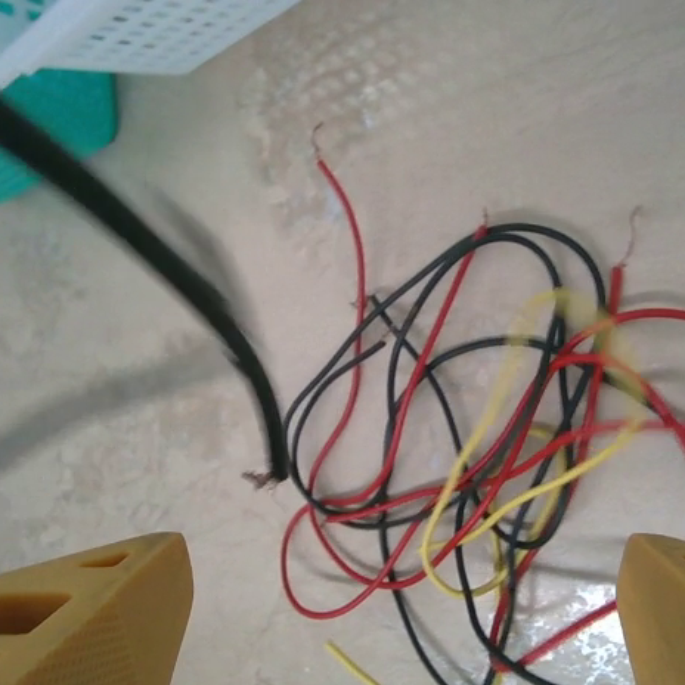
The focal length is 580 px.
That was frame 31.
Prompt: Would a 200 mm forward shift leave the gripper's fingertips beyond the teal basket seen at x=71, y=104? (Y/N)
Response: N.

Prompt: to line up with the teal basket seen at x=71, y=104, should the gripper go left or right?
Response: Left.

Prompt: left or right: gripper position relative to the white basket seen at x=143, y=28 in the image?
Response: Right.

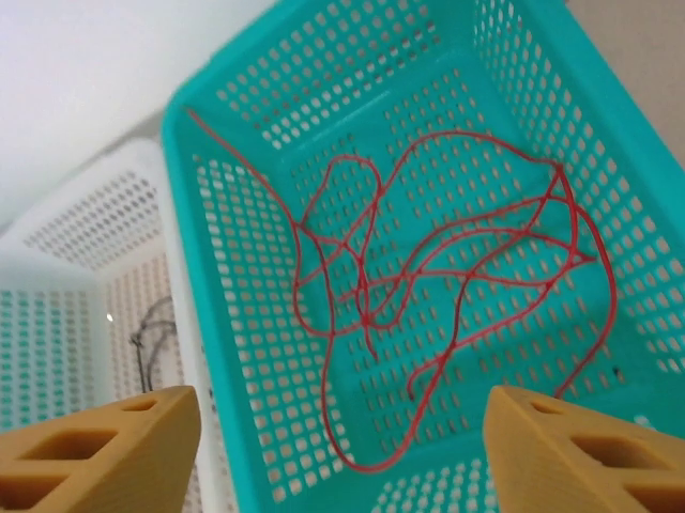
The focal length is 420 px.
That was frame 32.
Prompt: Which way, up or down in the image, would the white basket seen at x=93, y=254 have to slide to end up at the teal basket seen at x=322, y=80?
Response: Up.

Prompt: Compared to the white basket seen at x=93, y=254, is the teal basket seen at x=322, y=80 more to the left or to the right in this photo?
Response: Right.

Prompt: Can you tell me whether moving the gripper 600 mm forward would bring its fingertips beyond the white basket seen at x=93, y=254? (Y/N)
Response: Y.

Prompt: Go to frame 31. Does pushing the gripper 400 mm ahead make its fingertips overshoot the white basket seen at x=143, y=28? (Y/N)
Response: Y.

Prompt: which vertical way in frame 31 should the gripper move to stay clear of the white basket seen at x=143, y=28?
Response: Down.

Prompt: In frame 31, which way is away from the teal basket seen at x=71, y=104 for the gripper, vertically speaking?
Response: Down.

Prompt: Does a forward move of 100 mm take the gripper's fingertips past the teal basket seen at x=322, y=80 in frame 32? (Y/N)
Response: N.

